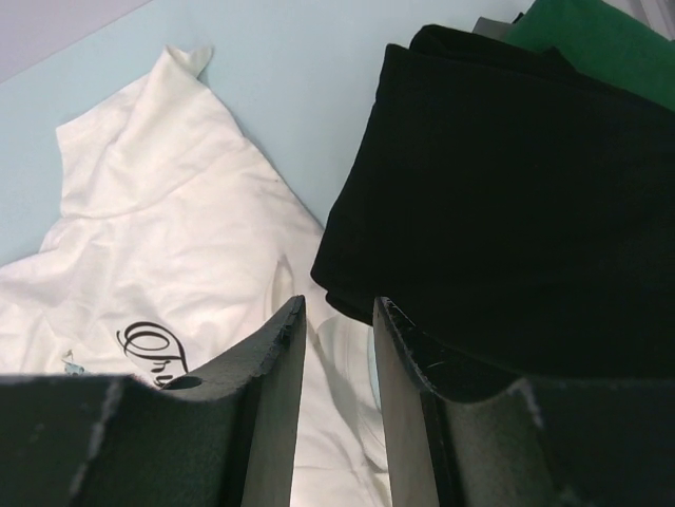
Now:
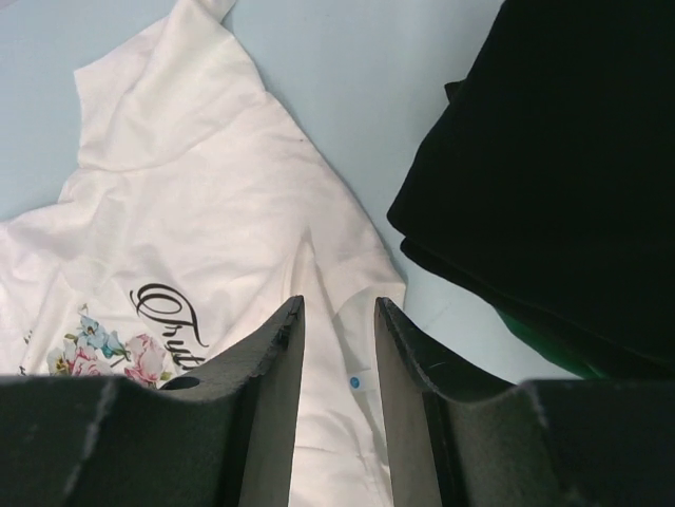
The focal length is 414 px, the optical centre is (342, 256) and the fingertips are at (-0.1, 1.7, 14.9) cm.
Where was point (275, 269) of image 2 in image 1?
[257, 298]
